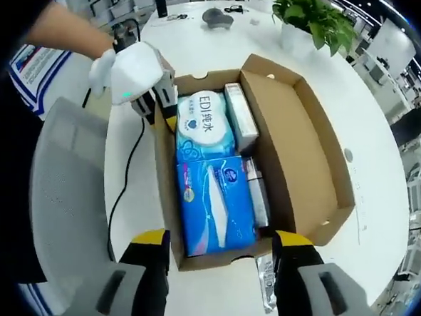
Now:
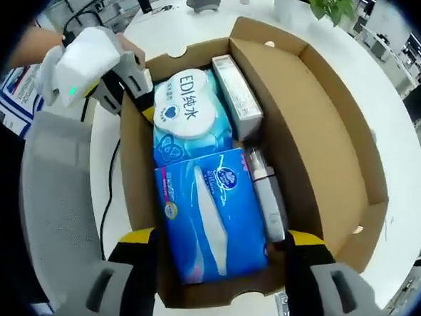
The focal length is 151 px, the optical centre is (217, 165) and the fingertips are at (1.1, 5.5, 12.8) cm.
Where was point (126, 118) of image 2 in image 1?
[157, 122]
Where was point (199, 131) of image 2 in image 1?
[212, 141]
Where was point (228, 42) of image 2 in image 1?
[239, 73]
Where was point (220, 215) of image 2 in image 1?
[224, 201]
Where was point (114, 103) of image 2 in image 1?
[144, 107]
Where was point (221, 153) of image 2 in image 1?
[226, 158]
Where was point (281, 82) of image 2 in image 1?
[274, 111]
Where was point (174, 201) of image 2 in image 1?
[192, 188]
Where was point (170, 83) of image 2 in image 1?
[192, 100]
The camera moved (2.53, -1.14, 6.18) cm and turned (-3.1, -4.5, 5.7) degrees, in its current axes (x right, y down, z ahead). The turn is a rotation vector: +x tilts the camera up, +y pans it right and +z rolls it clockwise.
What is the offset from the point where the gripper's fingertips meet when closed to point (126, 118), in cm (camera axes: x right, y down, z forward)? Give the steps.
Match in image 1: (157, 122)
Lens distortion: too large to triangulate
Estimated depth ≈ 14.2 cm
Right of the camera ≈ -10.3 cm
Down from the camera ≈ -5.4 cm
From the fingertips = (right, down, depth) - fingertips = (-10.3, -5.4, 14.2) - (1.1, 5.5, 12.8) = (-11.4, -10.9, 1.4) cm
Would the fingertips close on that exact spot? no
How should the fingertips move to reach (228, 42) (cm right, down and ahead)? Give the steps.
Match in image 1: (239, 73)
Lens distortion: too large to triangulate
Estimated depth ≈ 15.5 cm
Right of the camera ≈ 1.5 cm
Down from the camera ≈ -16.9 cm
From the fingertips = (right, down, depth) - fingertips = (1.5, -16.9, 15.5) - (1.1, 5.5, 12.8) = (0.4, -22.4, 2.7) cm
Would the fingertips close on that exact spot? no
